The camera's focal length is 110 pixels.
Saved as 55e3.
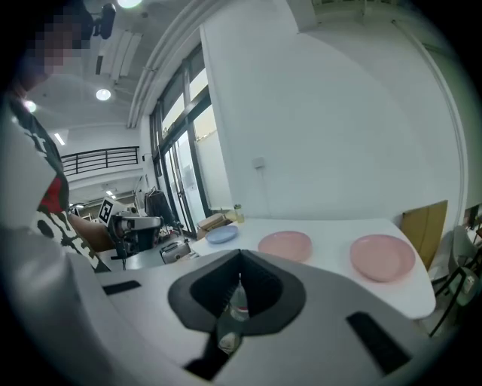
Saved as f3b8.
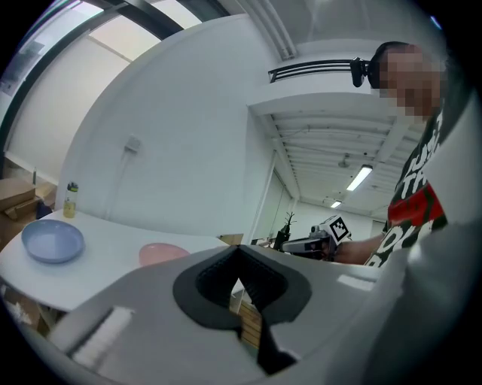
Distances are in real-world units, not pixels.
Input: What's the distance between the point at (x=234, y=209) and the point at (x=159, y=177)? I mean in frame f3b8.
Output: about 97.5 centimetres
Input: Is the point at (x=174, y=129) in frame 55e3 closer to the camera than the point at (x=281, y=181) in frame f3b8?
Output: yes
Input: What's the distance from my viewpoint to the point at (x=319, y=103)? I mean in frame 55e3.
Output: about 57.8 centimetres
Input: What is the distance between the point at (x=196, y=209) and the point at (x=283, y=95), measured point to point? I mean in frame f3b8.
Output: about 156.9 centimetres
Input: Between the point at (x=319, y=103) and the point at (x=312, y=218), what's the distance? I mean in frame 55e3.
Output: about 85.6 centimetres
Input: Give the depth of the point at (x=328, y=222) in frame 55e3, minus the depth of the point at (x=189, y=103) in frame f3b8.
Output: -13.0 centimetres
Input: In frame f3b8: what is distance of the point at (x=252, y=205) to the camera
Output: about 185.9 centimetres
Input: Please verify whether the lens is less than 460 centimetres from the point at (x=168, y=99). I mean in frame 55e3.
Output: yes
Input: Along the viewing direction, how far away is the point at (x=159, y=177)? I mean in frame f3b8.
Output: about 71.0 centimetres
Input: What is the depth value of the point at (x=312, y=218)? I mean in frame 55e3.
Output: about 78.7 centimetres
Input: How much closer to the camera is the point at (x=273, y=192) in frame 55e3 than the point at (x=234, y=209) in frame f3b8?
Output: 53.6 centimetres
